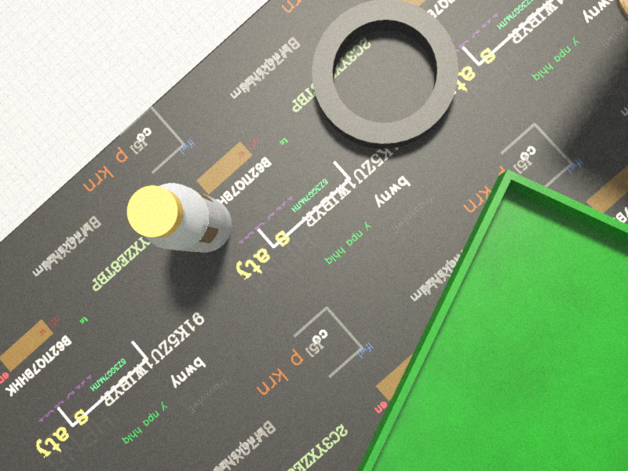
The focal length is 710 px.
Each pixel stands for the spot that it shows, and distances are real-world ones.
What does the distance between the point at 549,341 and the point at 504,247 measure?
0.249 ft

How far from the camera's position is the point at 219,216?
1.645 ft

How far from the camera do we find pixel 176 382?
544 mm

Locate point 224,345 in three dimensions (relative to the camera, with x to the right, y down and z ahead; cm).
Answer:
(-6.8, 8.3, 54.2)

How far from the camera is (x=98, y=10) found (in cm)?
130.9

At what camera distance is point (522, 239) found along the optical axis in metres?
0.526

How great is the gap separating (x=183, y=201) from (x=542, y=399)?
29.6cm

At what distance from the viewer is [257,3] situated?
128.7cm

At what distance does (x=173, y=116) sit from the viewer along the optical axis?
553 millimetres

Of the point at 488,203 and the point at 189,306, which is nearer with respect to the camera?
the point at 488,203

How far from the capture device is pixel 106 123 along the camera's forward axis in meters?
1.298

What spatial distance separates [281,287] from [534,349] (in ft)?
0.630

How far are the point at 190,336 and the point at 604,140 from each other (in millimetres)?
343

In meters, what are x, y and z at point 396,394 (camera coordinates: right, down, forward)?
(0.059, 0.115, 0.515)

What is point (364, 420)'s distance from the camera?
0.532m

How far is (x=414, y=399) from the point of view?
527 millimetres

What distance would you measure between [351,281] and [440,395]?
0.106 m

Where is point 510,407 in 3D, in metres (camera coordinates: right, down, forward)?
(0.144, 0.125, 0.521)

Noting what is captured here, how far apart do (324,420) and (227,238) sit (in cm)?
15.6
